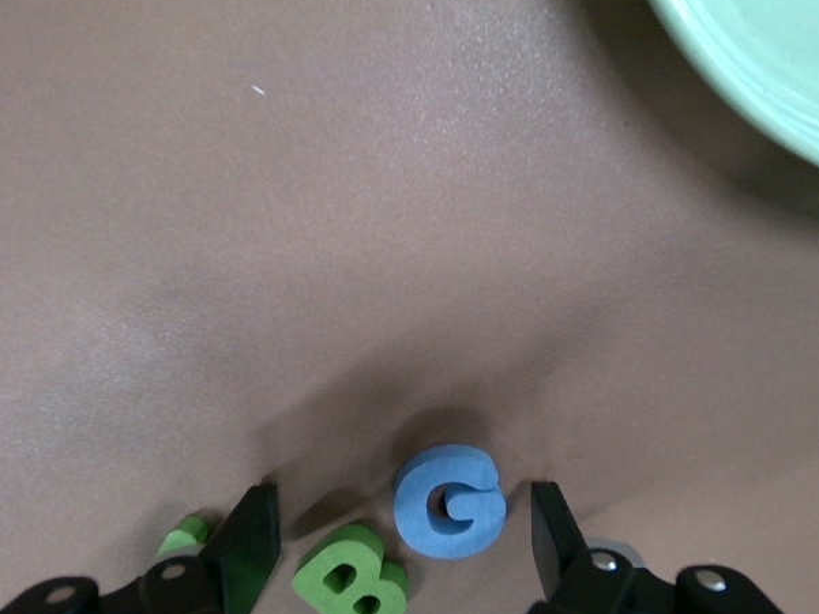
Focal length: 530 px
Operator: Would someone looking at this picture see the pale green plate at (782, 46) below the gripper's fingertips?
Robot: no
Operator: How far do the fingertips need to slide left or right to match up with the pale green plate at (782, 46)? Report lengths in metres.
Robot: right 0.096 metres
